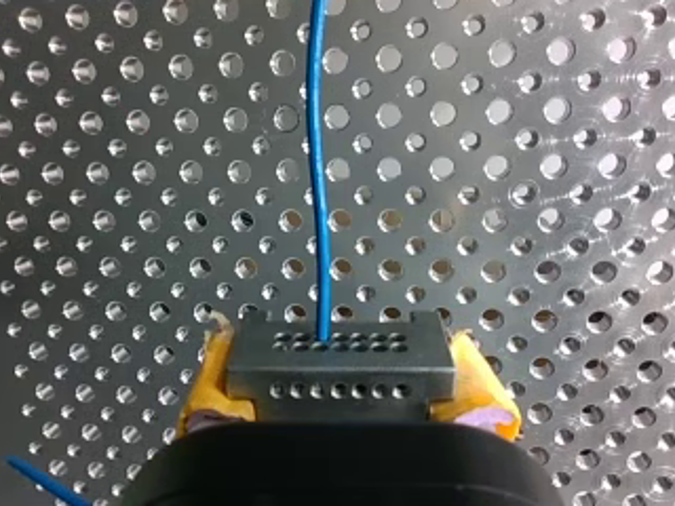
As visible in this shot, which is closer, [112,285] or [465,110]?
[465,110]

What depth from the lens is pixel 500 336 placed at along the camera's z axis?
25.5 cm

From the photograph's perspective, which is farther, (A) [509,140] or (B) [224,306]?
(B) [224,306]

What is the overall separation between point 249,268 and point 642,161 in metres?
0.156

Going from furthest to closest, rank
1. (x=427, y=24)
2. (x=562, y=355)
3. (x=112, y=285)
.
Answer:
1. (x=112, y=285)
2. (x=562, y=355)
3. (x=427, y=24)

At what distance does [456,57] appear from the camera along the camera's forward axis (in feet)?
0.764

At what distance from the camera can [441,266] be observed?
0.837 ft

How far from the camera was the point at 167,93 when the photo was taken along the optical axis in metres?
0.250

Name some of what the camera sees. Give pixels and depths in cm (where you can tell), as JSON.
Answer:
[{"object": "counter", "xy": [564, 211], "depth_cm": 24.0}, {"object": "dark connector", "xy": [340, 365]}]

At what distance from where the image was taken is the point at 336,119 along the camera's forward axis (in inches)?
9.64

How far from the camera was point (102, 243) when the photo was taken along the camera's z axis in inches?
10.62

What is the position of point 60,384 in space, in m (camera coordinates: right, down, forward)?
(-0.128, 0.061, 0.290)

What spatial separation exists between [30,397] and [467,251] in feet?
0.690

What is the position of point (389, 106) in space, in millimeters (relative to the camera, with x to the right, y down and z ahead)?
(19, -55, 241)

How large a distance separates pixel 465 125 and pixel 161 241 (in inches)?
5.17

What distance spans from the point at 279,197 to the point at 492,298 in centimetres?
9.4

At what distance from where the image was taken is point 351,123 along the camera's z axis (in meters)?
0.243

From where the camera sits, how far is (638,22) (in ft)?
0.728
